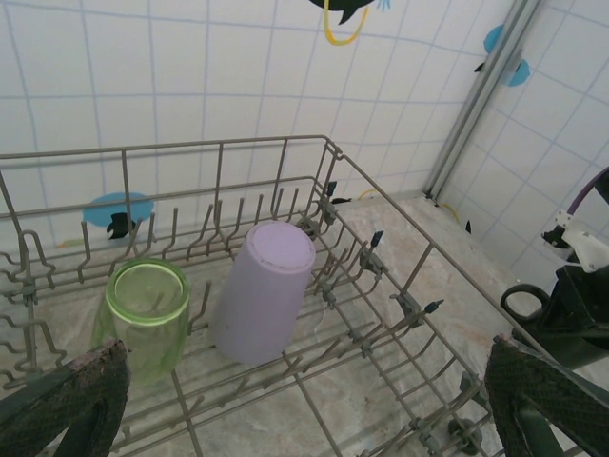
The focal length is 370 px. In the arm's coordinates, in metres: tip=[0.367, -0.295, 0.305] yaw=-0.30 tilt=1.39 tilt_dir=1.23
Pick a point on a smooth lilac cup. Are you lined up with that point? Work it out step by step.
Smooth lilac cup: pixel (252, 323)
Going straight down, the gripper lands: below the picture
Offset right in the picture ≈ -0.006 m
Offset up in the picture ≈ 0.156 m
Picture right, in the arm's axes = (cos(yaw), sin(yaw)) = (cos(-0.30), sin(-0.30)) = (0.955, -0.296)
Picture up, in the arm's axes = (-sin(yaw), cos(yaw)) = (0.296, 0.955)
Move = offset right × picture right + offset up × picture up = -0.006 × (0.955, -0.296) + 0.156 × (0.296, 0.955) = (0.040, 0.151) m
Goal = tip + move = (0.367, -0.295) + (0.040, 0.151) = (0.407, -0.144) m
Distance to move = √(0.040² + 0.151²) = 0.156 m
Lined up (within 0.02 m)? 0.156 ≥ 0.02, so no
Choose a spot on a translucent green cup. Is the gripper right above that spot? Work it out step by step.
Translucent green cup: pixel (143, 311)
Going straight down, the gripper lands: below the picture
Offset right in the picture ≈ -0.092 m
Offset up in the picture ≈ 0.133 m
Picture right, in the arm's axes = (cos(yaw), sin(yaw)) = (cos(-0.30), sin(-0.30)) = (0.955, -0.296)
Picture up, in the arm's axes = (-sin(yaw), cos(yaw)) = (0.296, 0.955)
Move = offset right × picture right + offset up × picture up = -0.092 × (0.955, -0.296) + 0.133 × (0.296, 0.955) = (-0.048, 0.154) m
Goal = tip + move = (0.367, -0.295) + (-0.048, 0.154) = (0.319, -0.141) m
Distance to move = √((-0.048)² + 0.154²) = 0.161 m
Lined up (within 0.02 m)? 0.161 ≥ 0.02, so no
